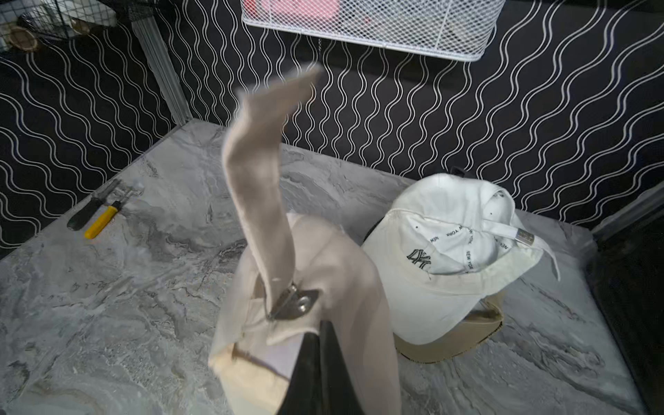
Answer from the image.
[request] Which lies at the greater depth: the point at (x=350, y=67) or the point at (x=388, y=242)?
[reply] The point at (x=350, y=67)
[request] depth from camera for the point at (x=432, y=385)
Use centimetres.
[reply] About 34.5 centimeters
[request] Can you tell how far the point at (x=517, y=329) is from the camera in centimetres?
[reply] About 40.0 centimeters
[request] How far from the camera would you say the point at (x=70, y=321) is in centimetres?
[reply] About 37.7 centimeters
[request] distance the point at (x=388, y=242) and the point at (x=517, y=329)
Use centimetres.
[reply] About 27.4 centimeters
